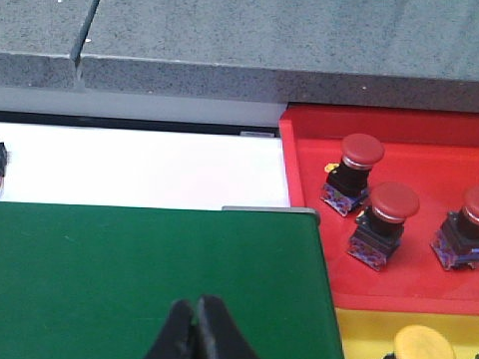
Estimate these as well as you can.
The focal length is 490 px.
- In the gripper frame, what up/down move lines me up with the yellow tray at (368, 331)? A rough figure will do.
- The up/down move of the end effector in its own frame that lines it up with the yellow tray at (368, 331) is 16 cm down.
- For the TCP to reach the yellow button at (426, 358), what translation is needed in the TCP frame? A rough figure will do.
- The displacement from the fingertips to the yellow button at (426, 358) in the end-effector frame is 14 cm to the right, 13 cm down and 15 cm forward.
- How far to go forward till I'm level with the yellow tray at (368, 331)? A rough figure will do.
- Measured along the approach axis, the fingertips are short of the yellow tray at (368, 331) by 23 cm.
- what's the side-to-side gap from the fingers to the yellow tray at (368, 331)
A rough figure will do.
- Compared with the fingertips, the yellow tray at (368, 331) sits off to the side by 13 cm to the right.
